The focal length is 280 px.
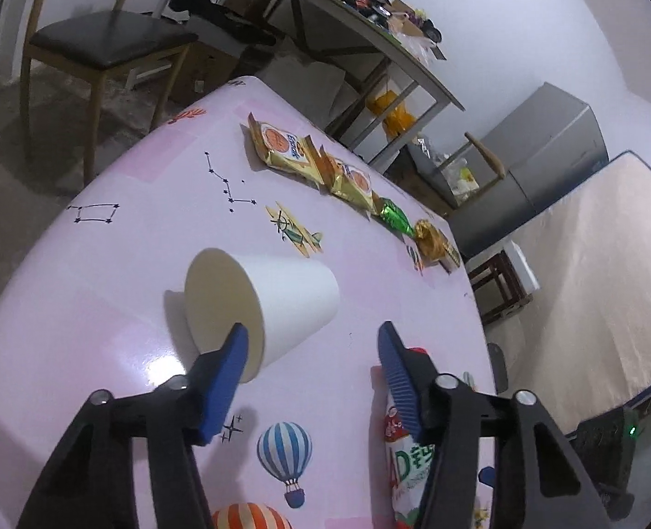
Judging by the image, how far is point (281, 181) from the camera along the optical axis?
1.028 feet

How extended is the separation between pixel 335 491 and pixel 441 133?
2513mm

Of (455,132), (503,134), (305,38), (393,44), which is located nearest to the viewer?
(393,44)

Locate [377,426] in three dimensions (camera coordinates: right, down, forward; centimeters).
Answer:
(4.6, 13.8, 21.2)

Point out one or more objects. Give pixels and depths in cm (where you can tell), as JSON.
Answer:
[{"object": "mattress", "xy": [613, 265]}, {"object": "cluttered long table", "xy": [360, 17], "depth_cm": 61.9}, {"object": "chair", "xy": [107, 44]}, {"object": "bottle", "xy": [399, 454], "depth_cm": 19.0}, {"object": "grey cabinet", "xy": [544, 150], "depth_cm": 140.1}, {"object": "white paper cup", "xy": [268, 307], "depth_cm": 12.7}]

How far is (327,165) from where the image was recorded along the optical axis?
37.6cm

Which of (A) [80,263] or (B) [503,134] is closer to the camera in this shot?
(A) [80,263]

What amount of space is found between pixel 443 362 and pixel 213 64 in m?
1.264

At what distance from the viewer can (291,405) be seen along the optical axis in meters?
0.178

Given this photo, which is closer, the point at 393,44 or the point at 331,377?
the point at 331,377

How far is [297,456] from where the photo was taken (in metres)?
0.157

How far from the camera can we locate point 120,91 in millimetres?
805

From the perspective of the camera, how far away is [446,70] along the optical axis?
5.532 feet

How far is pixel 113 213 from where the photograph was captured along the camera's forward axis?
0.516 ft

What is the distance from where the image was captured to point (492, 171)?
173.7 cm

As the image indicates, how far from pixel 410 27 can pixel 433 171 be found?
101.0 cm

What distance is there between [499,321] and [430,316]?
1.615m

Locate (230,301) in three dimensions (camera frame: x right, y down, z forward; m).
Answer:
(-0.046, 0.018, 0.132)
